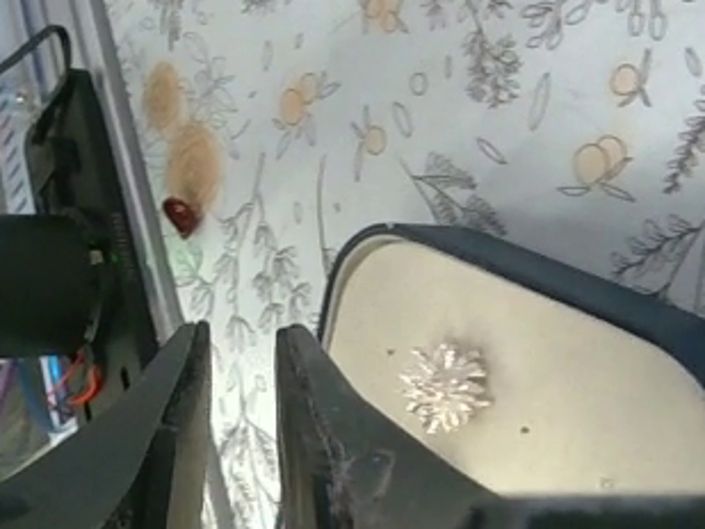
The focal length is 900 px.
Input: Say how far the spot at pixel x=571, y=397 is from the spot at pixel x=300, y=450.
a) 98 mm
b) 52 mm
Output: a) 98 mm
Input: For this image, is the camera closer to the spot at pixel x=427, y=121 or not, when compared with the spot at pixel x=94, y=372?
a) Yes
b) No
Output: a) Yes
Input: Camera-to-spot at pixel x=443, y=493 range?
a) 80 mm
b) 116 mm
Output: a) 80 mm
